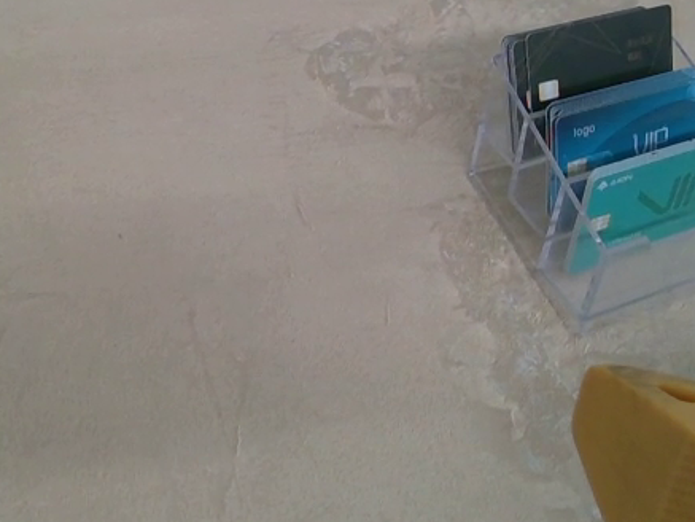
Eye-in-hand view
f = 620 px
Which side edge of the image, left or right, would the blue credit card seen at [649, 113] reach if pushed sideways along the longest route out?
left
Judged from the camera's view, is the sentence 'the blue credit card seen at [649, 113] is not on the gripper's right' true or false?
false
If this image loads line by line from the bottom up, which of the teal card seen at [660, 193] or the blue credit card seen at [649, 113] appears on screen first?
the teal card
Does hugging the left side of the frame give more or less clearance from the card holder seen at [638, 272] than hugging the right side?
more
